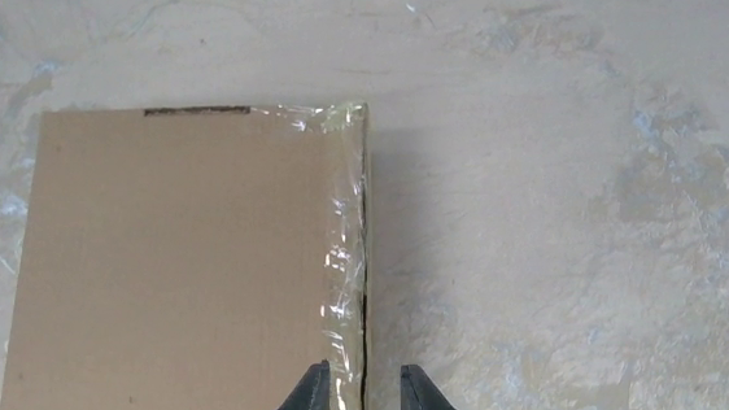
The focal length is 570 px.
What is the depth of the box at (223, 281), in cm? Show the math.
True size ≈ 18.1 cm
Opposite edges: (18, 280), (363, 283)
Size in pixels = √((363 − 18)² + (283 − 280)²) = 345 px
Depth = focal length × true size / size in pixels = 570 × 18.1 / 345 = 29.9 cm
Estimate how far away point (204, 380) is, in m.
0.28
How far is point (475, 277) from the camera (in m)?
0.34
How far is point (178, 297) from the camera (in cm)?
28.5
